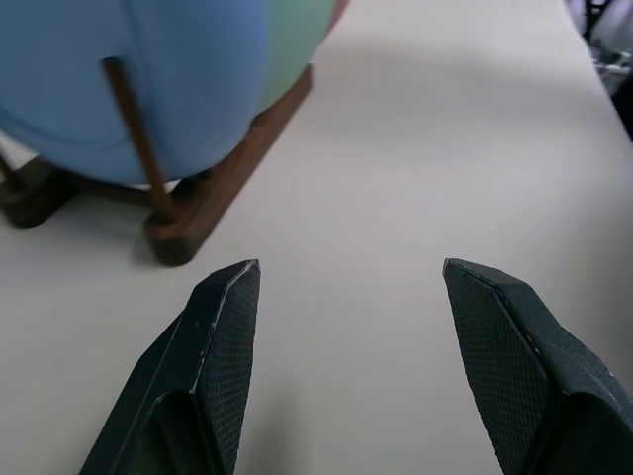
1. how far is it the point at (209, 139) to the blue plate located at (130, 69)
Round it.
roughly 4 centimeters
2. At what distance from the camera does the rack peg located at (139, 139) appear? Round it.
Estimated at 15 centimeters.
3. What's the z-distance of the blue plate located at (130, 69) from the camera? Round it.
Looks like 13 centimeters.
